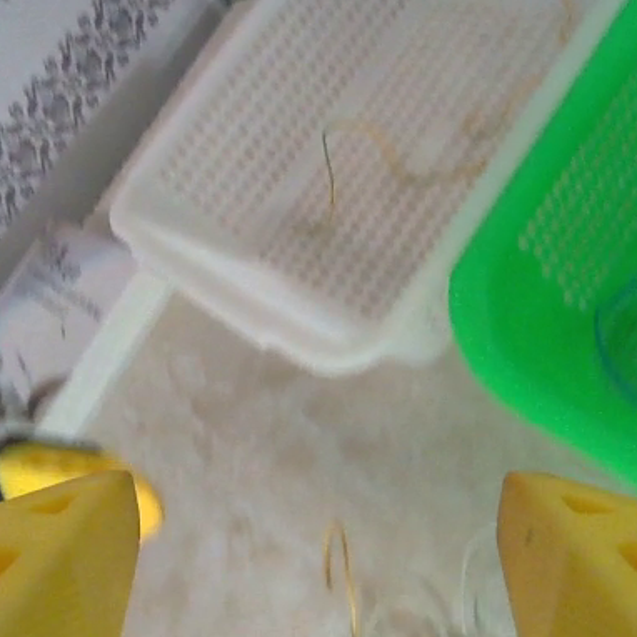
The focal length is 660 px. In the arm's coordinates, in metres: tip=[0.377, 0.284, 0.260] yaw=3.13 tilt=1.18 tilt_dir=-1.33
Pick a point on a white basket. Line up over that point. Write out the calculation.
White basket: pixel (284, 184)
Where the gripper would land: below the picture
Error right in the picture ≈ -0.161 m
Error up in the picture ≈ 0.323 m
Picture right, in the arm's axes = (cos(yaw), sin(yaw)) = (cos(3.13), sin(3.13)) = (-1.000, 0.012)
Picture up, in the arm's axes = (-sin(yaw), cos(yaw)) = (-0.012, -1.000)
Move = error right × picture right + error up × picture up = -0.161 × (-1.000, 0.012) + 0.323 × (-0.012, -1.000) = (0.157, -0.325) m
New position = tip + move = (0.377, 0.284) + (0.157, -0.325) = (0.534, -0.041) m
Distance to move = √(0.157² + (-0.325)²) = 0.361 m
Already lined up (within 0.02 m)? 0.361 ≥ 0.02, so no
